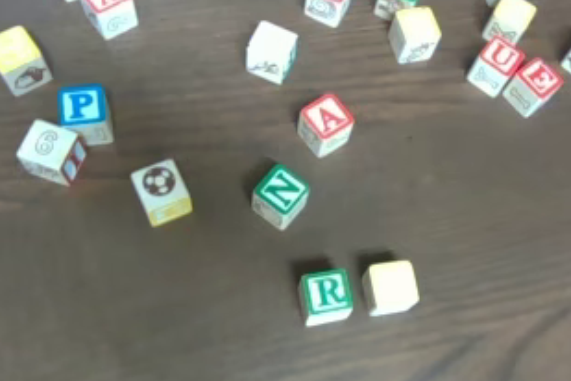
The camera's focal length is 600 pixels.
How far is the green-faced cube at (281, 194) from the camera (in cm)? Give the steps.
Actual span ≈ 3.6 cm
Opposite edges: (264, 217), (297, 176)
Apparent span = sqrt((297 - 264)^2 + (217 - 176)^2) = 53 px
Distance = focal length * actual span / apparent span = 600 * 3.6 / 53 = 40.8 cm
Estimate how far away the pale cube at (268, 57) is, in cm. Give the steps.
Actual span ≈ 4.0 cm
Opposite edges: (259, 76), (283, 28)
Apparent span = sqrt((283 - 259)^2 + (76 - 28)^2) = 54 px
Distance = focal length * actual span / apparent span = 600 * 4.0 / 54 = 44.4 cm
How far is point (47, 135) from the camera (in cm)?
40.0
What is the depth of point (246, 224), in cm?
43.5
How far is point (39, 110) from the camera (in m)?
0.436
